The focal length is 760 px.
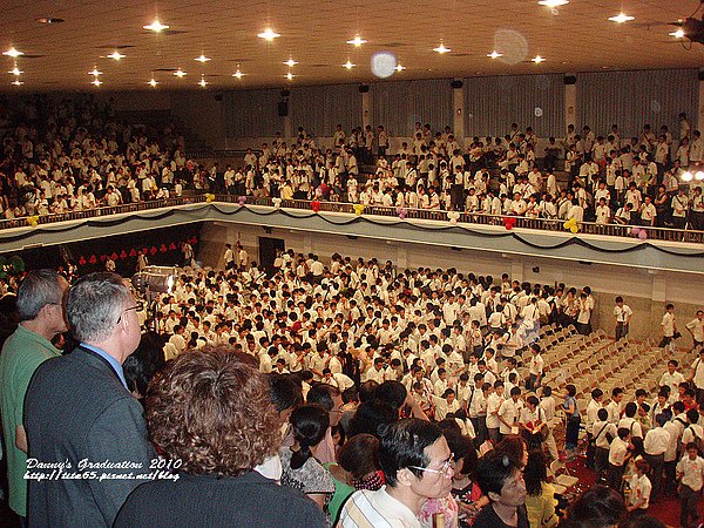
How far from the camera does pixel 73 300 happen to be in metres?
2.60

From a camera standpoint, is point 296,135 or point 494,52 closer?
point 494,52

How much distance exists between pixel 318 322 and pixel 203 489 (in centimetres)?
1319

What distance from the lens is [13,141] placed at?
23156mm

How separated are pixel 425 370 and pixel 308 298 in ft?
16.8

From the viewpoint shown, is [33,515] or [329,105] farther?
[329,105]

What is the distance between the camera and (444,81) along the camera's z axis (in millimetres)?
24828

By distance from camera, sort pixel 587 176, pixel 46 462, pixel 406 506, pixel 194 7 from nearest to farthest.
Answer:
pixel 46 462, pixel 406 506, pixel 194 7, pixel 587 176

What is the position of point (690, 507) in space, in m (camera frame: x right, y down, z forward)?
(4.08, 2.93, 9.21)

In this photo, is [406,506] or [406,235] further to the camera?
[406,235]

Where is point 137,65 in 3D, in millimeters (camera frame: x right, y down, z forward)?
(-4469, -4150, 15961)

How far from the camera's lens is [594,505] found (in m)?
4.88

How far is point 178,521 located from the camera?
193 centimetres

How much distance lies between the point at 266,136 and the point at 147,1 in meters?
22.0

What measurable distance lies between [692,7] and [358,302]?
9983mm

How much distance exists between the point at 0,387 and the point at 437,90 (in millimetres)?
22979

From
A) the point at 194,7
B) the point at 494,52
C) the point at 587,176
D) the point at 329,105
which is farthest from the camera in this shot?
the point at 329,105

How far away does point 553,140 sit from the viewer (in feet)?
71.8

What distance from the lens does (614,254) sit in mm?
17125

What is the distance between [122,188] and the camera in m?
23.4

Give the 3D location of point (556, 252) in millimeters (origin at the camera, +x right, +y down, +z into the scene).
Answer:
(4861, -265, 18156)

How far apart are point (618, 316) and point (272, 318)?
7.79 meters

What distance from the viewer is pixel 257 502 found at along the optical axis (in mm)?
1903
